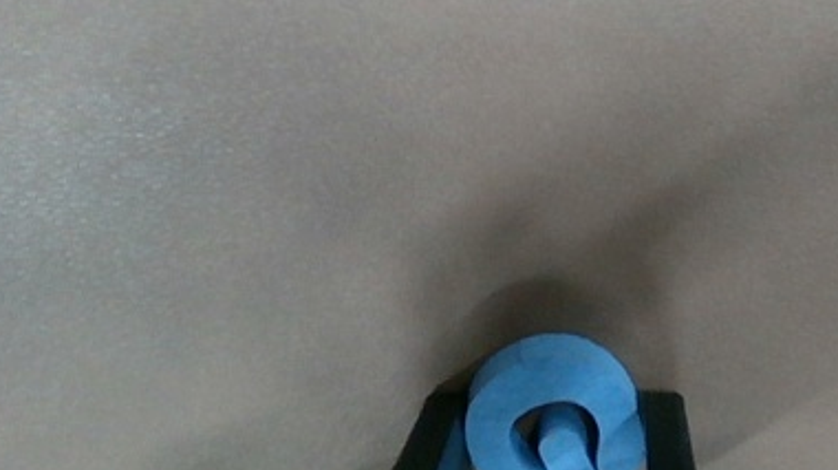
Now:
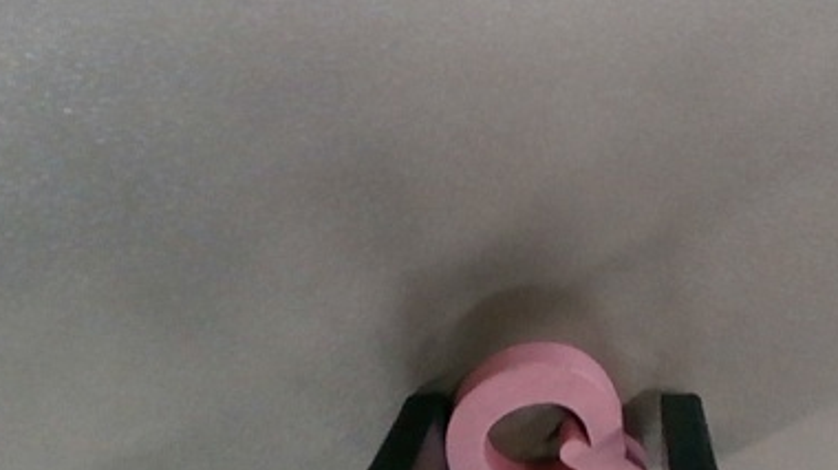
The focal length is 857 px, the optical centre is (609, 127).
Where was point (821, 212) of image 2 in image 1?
[669, 366]
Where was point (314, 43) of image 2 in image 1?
[151, 266]
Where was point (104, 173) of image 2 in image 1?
out of view
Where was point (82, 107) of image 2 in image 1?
out of view
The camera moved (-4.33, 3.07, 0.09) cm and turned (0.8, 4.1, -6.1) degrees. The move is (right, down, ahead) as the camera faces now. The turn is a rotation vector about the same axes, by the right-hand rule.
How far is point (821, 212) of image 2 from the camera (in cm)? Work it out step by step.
Same point in image 1: (669, 366)
Lens distortion: small
Corrected for the turn = (669, 366) rotated by (-0.8, -4.1, 6.1) degrees = (581, 380)
Shift in x = 581 - 821 = -240 px
Pixels from centre = 581 - 609 = -28 px
Depth = (focal length * move right - pixels from centre * move ahead) / shift = (857 * (-4.33) - (-28) * 0.09) / (-240) = (-3710.81 - (-2.52)) / (-240) = -3708.29 / (-240) = 15.5 cm
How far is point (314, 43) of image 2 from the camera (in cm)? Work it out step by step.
Same point in image 1: (151, 266)
Lens distortion: small
Corrected for the turn = (151, 266) rotated by (-0.8, -4.1, 6.1) degrees = (54, 229)
Shift in x = 54 - 314 = -260 px
Pixels from centre = 54 - 609 = -555 px
Depth = (focal length * move right - pixels from centre * move ahead) / shift = (857 * (-4.33) - (-555) * 0.09) / (-260) = (-3710.81 - (-49.95)) / (-260) = -3660.86 / (-260) = 14.1 cm
